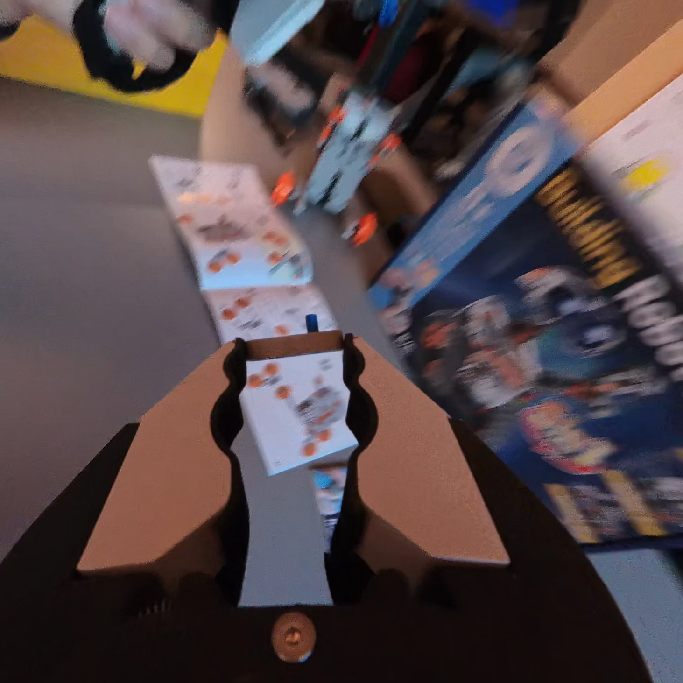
Operator: depth from camera for the surface at (42, 391)
No need to be exact.
Robot: 23 cm
Operator: depth from camera for the surface at (10, 474)
No need to be exact.
Robot: 20 cm
Operator: depth from camera for the surface at (623, 311)
No need to be exact.
Robot: 28 cm
Operator: depth from camera for the surface at (137, 374)
No need to be exact.
Robot: 27 cm
